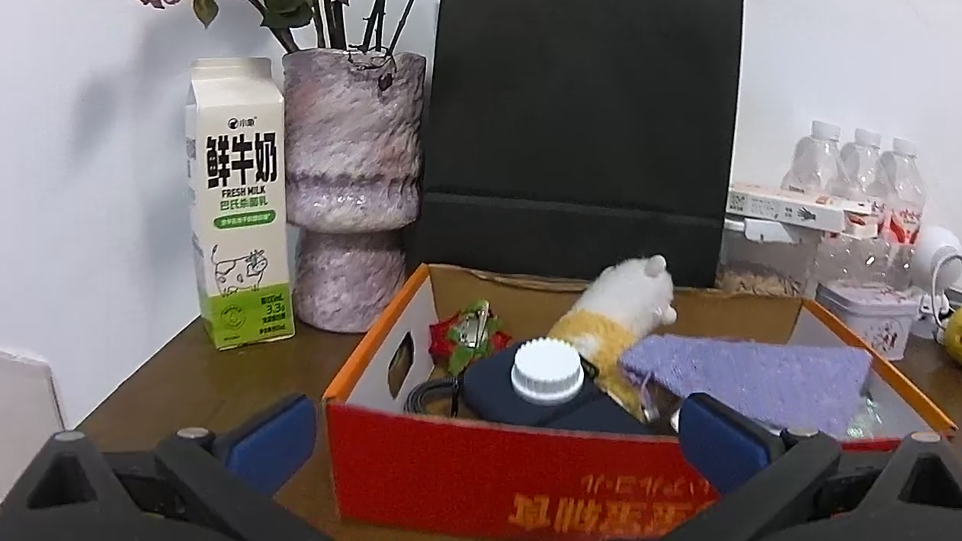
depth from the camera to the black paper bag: 44 cm
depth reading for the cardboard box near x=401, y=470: 24 cm
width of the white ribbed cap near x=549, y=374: 4 cm
